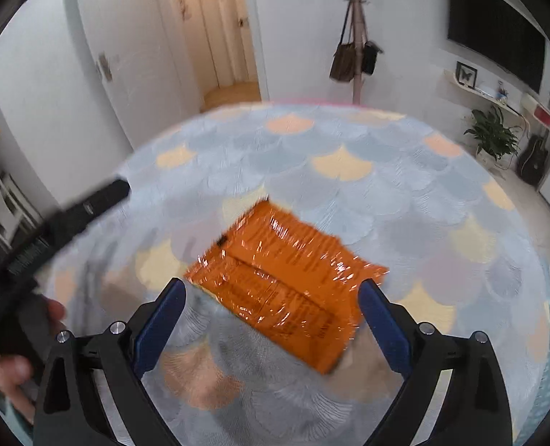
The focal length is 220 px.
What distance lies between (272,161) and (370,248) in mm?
125

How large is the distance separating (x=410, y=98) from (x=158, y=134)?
190.0cm

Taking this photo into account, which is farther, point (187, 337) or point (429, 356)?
point (187, 337)

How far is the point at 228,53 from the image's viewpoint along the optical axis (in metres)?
2.280

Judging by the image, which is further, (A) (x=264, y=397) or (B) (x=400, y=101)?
(B) (x=400, y=101)

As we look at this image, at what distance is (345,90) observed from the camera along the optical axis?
4.312 ft

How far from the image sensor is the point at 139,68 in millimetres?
1032

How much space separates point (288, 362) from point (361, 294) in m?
0.057

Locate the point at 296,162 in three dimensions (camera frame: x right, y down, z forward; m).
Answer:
(0.020, -0.059, 0.209)

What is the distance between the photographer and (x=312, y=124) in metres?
0.247

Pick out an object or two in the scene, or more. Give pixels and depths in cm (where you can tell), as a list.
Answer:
- potted plant (491, 132)
- shiny orange snack wrapper (274, 248): 14.9 cm

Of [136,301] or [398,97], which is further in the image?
[398,97]

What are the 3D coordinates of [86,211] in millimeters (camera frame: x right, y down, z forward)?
(-106, -6, 92)

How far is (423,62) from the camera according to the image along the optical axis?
37.00 inches

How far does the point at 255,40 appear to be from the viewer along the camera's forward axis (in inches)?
45.62

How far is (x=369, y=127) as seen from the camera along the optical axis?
23.3cm

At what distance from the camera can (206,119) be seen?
0.297 metres

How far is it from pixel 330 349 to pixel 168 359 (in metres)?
0.103
